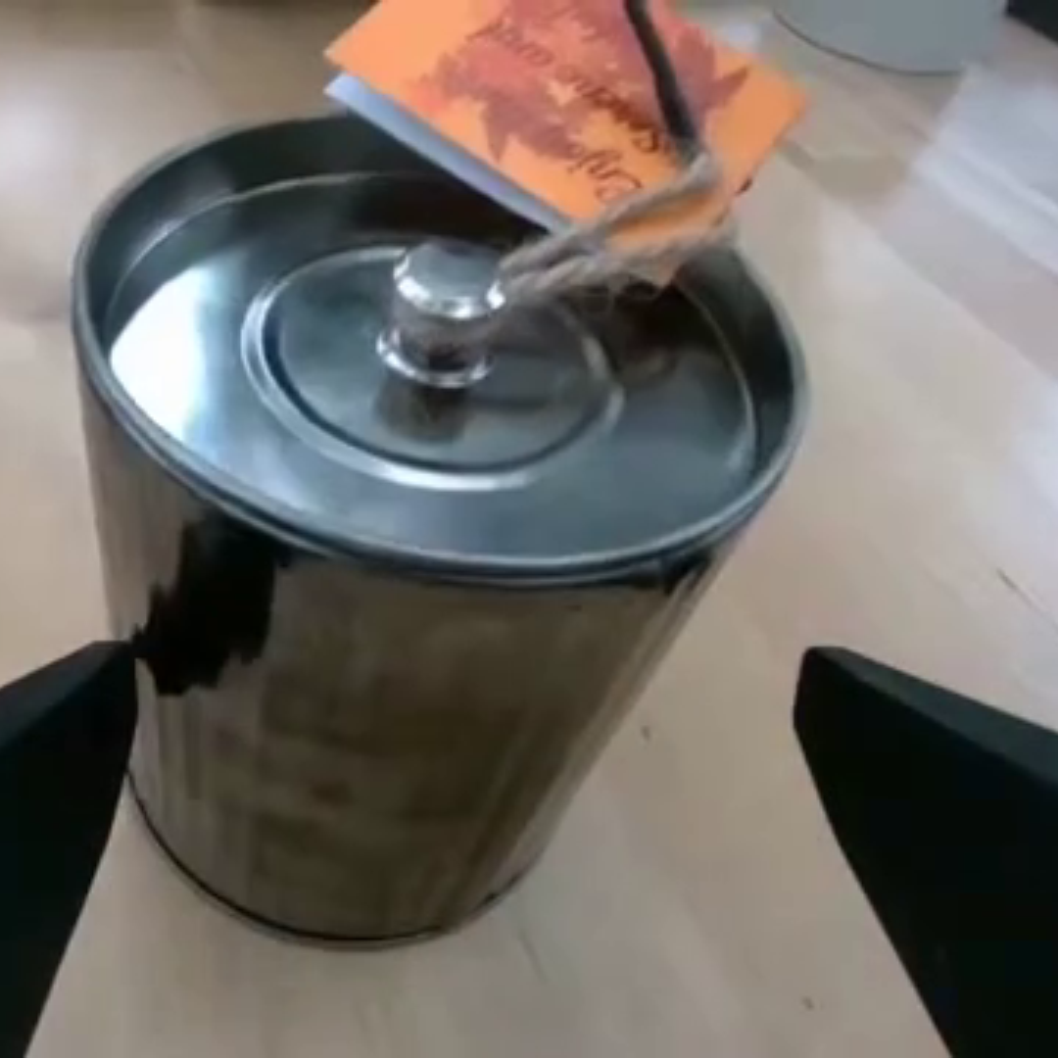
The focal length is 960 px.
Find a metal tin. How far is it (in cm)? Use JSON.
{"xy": [424, 498], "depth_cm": 8.2}
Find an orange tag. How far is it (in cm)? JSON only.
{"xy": [501, 83], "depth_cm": 11.1}
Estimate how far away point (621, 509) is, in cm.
8.3
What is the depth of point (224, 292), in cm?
9.8
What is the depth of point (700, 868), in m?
0.156
